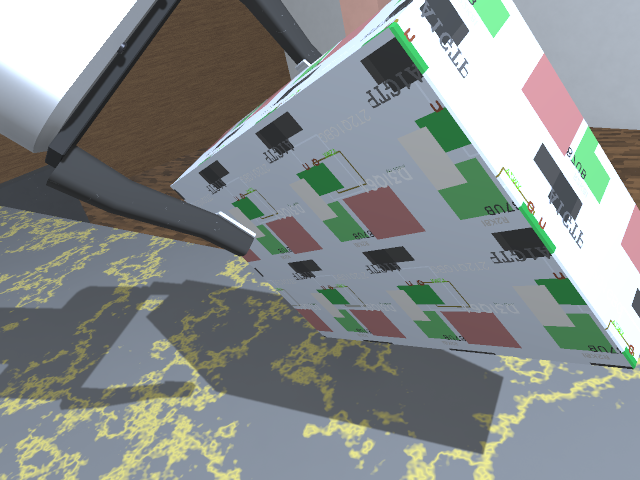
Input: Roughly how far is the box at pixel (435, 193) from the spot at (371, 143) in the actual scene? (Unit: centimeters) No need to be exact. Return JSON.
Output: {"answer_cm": 3}
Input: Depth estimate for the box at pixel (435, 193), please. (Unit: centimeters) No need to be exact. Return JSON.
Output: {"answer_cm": 18}
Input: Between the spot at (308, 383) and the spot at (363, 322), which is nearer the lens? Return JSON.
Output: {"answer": "spot at (363, 322)"}
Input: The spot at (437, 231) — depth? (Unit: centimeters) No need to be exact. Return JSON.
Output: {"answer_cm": 20}
